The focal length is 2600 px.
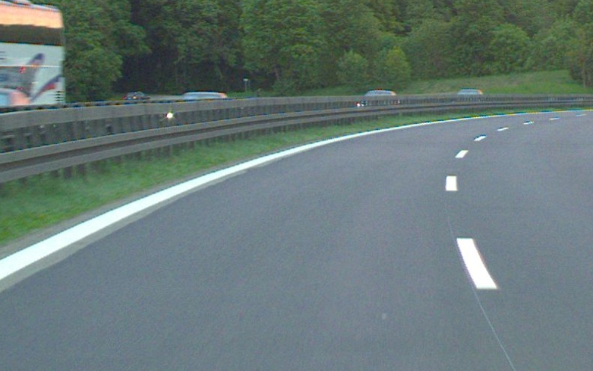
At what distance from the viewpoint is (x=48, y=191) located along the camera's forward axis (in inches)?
1195

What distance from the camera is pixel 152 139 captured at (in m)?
38.8

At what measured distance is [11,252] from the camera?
22.5 meters

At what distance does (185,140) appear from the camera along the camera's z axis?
1683 inches

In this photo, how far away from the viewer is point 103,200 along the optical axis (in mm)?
30285

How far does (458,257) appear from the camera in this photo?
22.3m

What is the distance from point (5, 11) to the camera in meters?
65.6

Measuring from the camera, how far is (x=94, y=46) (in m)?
77.3

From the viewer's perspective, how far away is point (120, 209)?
29.5 meters
